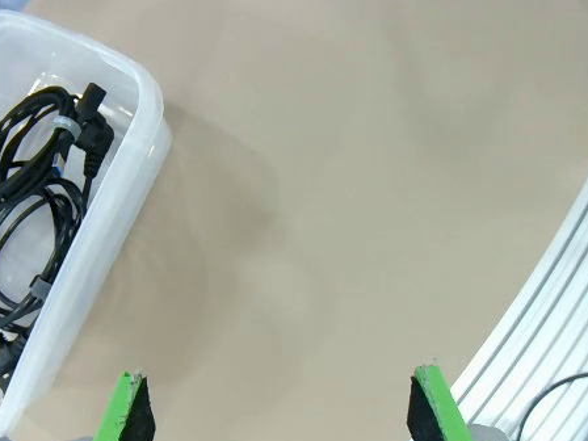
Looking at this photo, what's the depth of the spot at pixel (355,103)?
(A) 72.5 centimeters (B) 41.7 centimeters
B
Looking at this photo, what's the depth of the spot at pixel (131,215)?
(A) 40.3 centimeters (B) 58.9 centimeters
A
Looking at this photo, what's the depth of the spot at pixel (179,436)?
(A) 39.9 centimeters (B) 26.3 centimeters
A
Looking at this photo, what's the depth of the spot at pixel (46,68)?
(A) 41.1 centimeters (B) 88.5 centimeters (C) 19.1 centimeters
A
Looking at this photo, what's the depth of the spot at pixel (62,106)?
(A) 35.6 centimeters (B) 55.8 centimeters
A
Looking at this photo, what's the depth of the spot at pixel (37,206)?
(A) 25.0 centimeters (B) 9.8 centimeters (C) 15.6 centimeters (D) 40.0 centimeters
D
